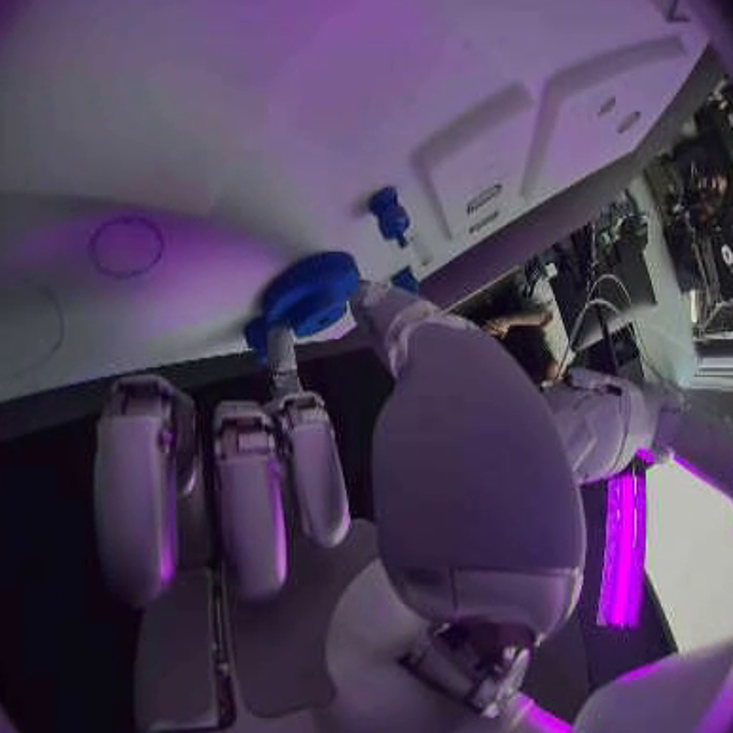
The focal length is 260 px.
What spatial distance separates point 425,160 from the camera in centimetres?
9.3

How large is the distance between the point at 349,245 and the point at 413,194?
0.135 ft

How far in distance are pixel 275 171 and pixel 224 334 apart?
0.11 metres

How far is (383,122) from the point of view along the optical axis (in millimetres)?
69

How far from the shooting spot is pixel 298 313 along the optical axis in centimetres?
14.0

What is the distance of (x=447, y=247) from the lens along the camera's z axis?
0.21 m

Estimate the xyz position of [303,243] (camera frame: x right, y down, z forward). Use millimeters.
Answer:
(-29, -46, 112)

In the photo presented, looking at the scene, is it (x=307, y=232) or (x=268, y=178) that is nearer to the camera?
(x=268, y=178)

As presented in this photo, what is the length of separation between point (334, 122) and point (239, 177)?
0.100ft

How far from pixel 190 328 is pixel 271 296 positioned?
1.90 inches

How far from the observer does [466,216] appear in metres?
0.15

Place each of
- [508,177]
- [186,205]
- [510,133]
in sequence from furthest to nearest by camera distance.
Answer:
[508,177] > [510,133] > [186,205]

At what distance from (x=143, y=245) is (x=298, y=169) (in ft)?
0.18

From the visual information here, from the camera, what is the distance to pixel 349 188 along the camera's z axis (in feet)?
0.30

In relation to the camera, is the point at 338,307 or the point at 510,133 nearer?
the point at 510,133

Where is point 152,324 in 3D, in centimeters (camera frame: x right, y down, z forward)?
(-10.1, -1.7, 9.4)

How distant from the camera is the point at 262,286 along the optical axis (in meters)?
0.13

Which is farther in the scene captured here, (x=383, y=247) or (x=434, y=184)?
(x=383, y=247)

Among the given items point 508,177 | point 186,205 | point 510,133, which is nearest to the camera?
point 186,205

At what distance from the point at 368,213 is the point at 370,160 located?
3.2 centimetres

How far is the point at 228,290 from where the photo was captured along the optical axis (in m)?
0.11

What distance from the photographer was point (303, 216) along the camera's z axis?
9.5cm

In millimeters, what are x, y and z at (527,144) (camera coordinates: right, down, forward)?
(87, -95, 102)
